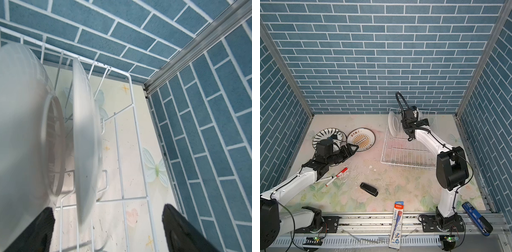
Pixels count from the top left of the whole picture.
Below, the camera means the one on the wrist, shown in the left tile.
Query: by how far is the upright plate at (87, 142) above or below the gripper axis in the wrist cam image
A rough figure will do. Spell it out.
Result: Up thirty-three millimetres.
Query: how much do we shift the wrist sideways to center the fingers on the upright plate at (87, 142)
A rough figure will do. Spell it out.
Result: Left thirteen millimetres.
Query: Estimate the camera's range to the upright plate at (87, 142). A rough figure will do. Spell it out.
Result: One hundred seven millimetres.
